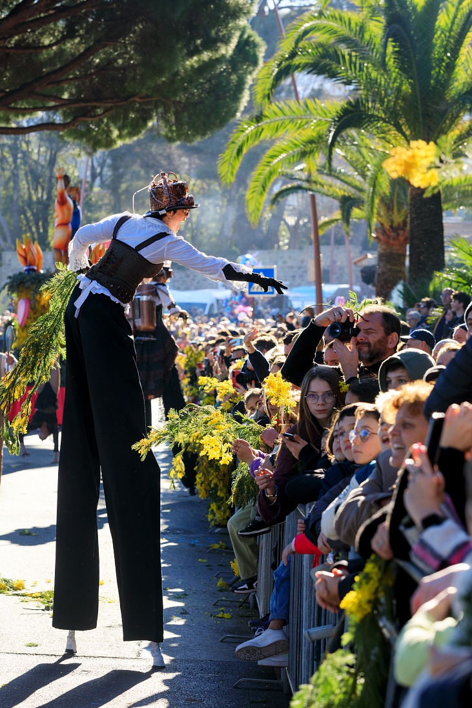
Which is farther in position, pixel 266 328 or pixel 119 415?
pixel 266 328

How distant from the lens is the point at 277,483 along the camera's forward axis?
498 cm

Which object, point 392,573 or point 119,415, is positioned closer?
point 392,573

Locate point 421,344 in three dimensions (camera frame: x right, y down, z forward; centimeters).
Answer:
(143, -7, 719)

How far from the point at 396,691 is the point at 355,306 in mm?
3844

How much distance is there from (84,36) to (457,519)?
1306 cm

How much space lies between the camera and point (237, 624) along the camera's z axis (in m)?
5.96

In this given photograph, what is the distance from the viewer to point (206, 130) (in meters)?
15.1

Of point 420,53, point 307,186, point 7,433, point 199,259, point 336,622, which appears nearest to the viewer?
point 336,622

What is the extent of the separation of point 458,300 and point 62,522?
6071mm

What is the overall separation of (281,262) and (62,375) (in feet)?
143

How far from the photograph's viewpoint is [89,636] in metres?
5.47

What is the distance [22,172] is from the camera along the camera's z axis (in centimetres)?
5582

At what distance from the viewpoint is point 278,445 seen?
215 inches

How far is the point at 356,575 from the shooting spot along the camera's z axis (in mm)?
2918

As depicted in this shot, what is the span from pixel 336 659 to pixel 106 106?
13.2 metres

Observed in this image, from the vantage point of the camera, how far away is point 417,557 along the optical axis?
2.31 meters

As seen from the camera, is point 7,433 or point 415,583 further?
point 7,433

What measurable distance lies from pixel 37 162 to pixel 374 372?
5177cm

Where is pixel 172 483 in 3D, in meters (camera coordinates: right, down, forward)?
(-0.42, 0.86, 6.20)

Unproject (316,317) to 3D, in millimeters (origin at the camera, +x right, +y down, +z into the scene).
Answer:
(471, -213, 5489)

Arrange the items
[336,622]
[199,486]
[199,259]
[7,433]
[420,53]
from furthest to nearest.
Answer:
[420,53] → [199,486] → [7,433] → [199,259] → [336,622]

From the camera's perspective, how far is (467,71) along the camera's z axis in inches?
561
